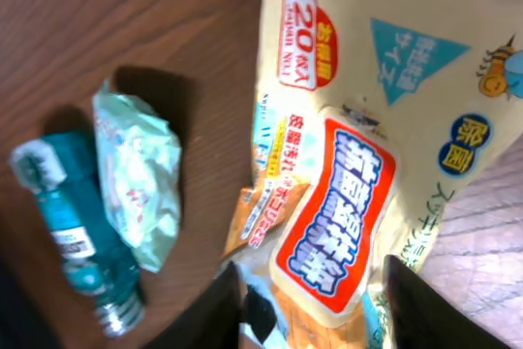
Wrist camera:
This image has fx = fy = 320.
Should an alarm that triggers when the teal wipes packet at pixel x=138, y=148 is right of the gripper in the camera view stay silent? Yes.
Is nudging the bottle at pixel x=52, y=160 to the left in the camera frame the way to close the gap between it and the gripper? No.
Which arrow key, right or left, moves a cursor on this image from the bottle at pixel x=52, y=160 toward the teal wipes packet at pixel x=138, y=148? Right.
